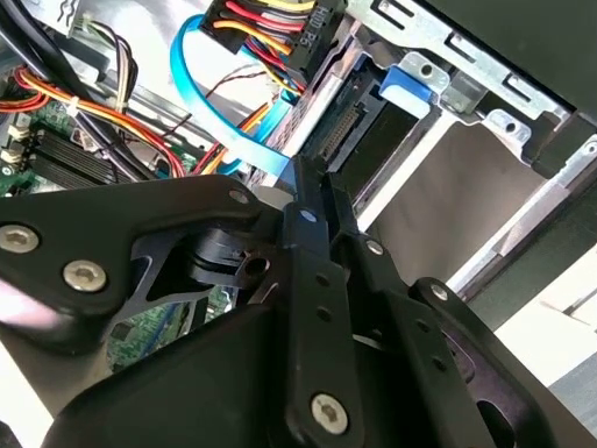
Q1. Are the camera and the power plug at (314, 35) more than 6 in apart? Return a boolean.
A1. False

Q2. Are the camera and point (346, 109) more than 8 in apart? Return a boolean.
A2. False

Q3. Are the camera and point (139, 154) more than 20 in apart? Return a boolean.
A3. False

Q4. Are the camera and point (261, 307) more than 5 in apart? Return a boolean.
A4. False

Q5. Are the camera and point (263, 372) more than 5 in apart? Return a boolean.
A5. False

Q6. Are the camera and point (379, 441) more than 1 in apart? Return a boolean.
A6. True

